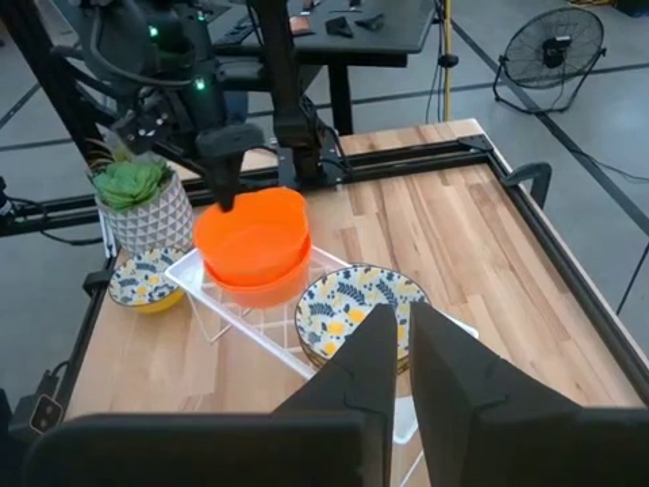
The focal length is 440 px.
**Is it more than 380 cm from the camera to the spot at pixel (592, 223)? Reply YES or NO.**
NO.

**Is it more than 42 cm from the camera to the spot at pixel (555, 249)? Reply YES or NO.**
YES.

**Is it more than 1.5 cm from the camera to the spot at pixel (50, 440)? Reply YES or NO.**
YES.

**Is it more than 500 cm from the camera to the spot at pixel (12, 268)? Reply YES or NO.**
NO.

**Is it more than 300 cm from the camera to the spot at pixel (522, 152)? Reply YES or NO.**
NO.

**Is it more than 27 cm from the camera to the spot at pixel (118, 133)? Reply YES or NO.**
YES.

